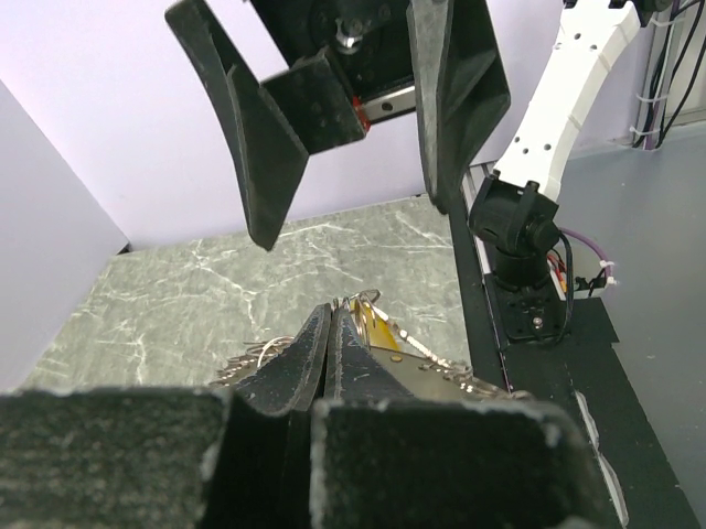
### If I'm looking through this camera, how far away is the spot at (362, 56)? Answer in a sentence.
Measured from the camera, the spot at (362, 56) is 218 millimeters away.

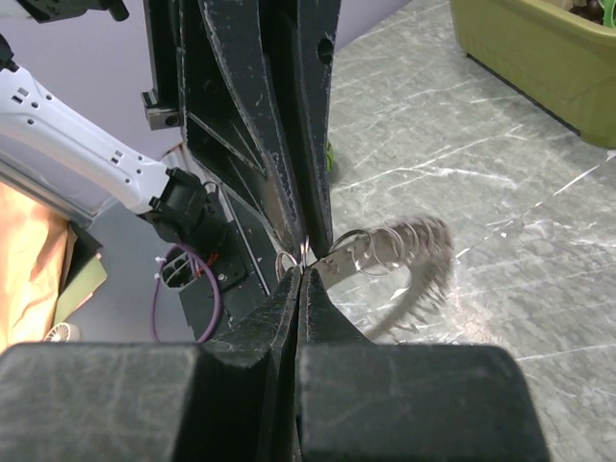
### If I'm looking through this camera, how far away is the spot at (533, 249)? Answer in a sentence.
Measured from the camera, the spot at (533, 249) is 423 millimeters away.

